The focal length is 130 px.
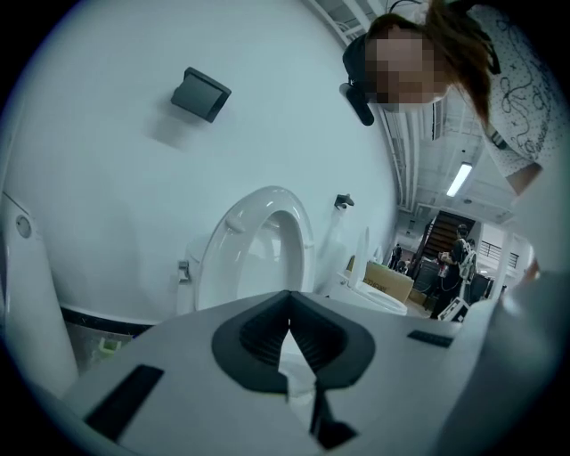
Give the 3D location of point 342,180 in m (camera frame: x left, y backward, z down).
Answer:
(-0.468, -1.042, -0.394)

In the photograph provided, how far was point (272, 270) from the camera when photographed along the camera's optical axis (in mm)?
385

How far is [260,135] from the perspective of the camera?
0.525m

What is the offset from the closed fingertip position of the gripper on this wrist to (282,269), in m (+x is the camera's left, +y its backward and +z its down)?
(0.020, -0.299, 0.079)

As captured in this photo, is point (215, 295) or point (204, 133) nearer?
point (215, 295)

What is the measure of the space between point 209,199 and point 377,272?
70.66 inches

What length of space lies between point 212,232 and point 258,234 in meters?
0.278

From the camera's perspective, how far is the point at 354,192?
1234 millimetres

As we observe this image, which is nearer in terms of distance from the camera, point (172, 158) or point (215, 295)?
point (215, 295)

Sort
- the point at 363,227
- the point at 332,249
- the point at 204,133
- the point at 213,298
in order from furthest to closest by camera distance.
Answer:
the point at 363,227 > the point at 332,249 > the point at 204,133 > the point at 213,298

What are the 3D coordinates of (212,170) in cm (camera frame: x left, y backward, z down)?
(28.0, -44.8, -21.5)

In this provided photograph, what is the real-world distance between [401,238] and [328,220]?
223.51 inches

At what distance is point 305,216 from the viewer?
0.415 m

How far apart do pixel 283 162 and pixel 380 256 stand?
2994 millimetres

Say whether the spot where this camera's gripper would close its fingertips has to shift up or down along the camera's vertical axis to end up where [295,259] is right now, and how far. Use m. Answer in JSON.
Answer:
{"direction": "down", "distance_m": 0.047}

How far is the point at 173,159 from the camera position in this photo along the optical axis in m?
0.348

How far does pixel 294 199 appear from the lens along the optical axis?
1.245ft

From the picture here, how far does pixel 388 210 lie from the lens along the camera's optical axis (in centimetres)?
261.4

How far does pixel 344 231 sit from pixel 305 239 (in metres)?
1.027

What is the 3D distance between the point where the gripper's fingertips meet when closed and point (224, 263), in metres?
0.182

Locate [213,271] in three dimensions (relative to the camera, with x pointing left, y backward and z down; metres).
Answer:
(0.134, -0.222, 0.081)

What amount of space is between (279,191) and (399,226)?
20.327 ft

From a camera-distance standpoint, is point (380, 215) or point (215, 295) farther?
point (380, 215)

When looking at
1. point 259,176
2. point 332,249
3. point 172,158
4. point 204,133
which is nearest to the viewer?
point 172,158

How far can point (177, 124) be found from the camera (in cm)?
31.5

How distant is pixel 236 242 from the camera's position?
0.853ft

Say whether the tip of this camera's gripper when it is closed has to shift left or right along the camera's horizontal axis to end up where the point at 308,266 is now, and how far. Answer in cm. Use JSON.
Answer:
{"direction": "right", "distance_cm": 6.4}
